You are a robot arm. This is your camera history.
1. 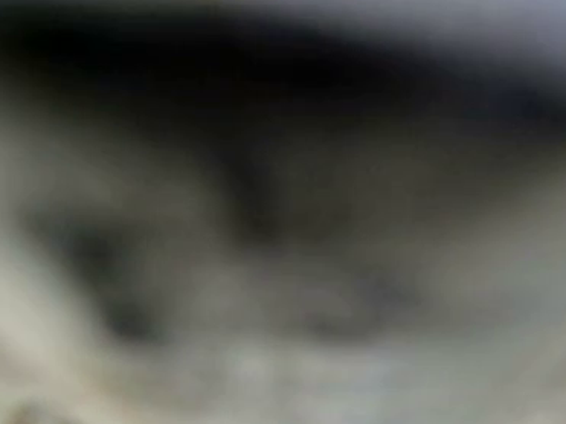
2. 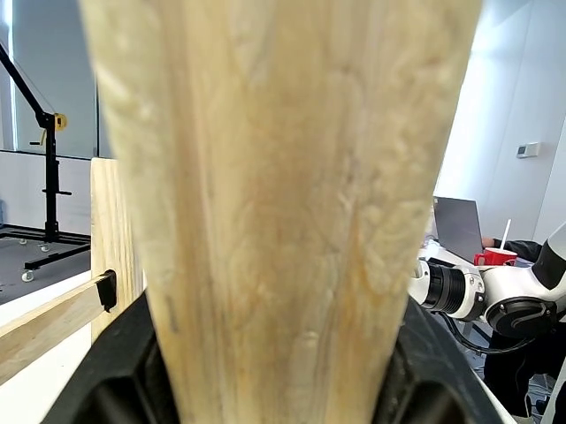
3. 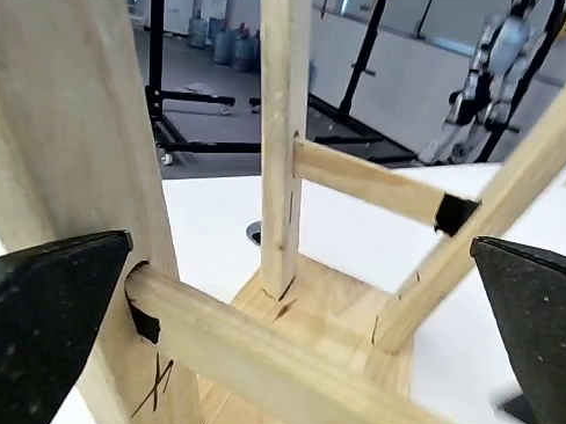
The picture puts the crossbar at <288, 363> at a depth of 9.0 cm.
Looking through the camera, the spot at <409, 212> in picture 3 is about 21.9 cm away.
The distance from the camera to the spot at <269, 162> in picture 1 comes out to 4.9 cm.
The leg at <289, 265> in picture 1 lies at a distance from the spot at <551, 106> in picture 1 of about 3.2 cm.
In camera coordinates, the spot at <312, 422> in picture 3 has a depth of 9.8 cm.
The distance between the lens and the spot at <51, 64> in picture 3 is 6.8 cm.
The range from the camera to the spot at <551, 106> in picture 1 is 4.9 cm.
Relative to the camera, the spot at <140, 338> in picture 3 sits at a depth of 12.3 cm.
